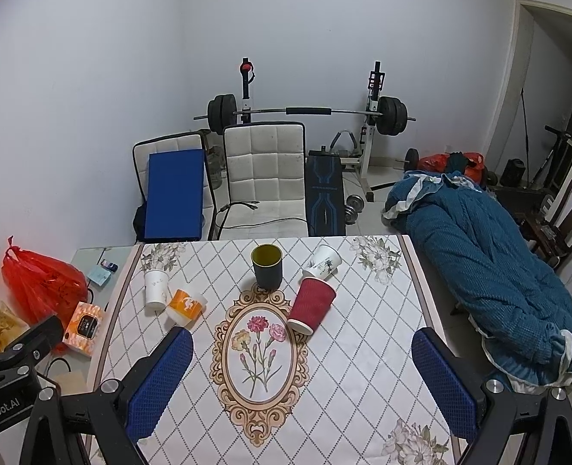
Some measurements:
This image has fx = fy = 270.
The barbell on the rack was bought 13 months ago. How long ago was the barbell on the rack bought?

13 months ago

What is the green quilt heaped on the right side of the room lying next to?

The quilt is blue, not green; it's beside the table.

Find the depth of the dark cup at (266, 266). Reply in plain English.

The depth is 567 mm.

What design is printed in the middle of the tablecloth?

Flowers inside an ornate oval frame

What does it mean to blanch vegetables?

Boil them briefly, then cool them in ice water

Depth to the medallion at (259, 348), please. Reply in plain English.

Close to 530 mm.

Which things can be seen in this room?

Cups, a table, chairs, a barbell, a quilt, a red plastic bag

